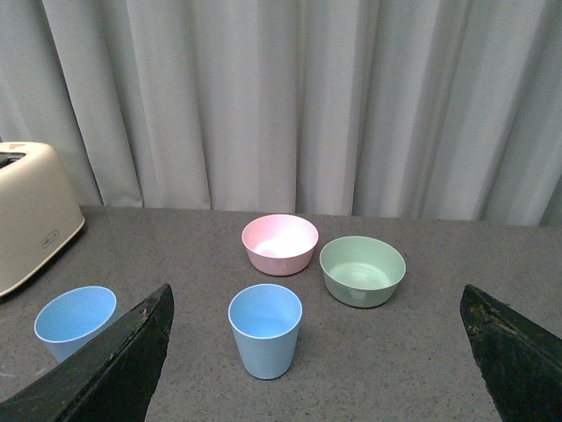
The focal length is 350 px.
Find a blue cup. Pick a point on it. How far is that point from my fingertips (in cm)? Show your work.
Where the fingertips would meet: at (309, 293), depth ≈ 10.0 cm
Blue cup: at (266, 311), depth ≈ 41.4 cm
Ahead = object depth − fingertip depth = 41.4 − 10.0 = 31.4 cm
Right of the fingertips ≈ -2.6 cm
Down from the fingertips ≈ 9.1 cm
Distance = √(ahead² + right² + down²) = √(31.4² + (-2.6)² + 9.1²) = 32.8 cm
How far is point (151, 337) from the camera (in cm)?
8.4
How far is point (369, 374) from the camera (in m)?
0.391
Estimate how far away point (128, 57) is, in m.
0.582
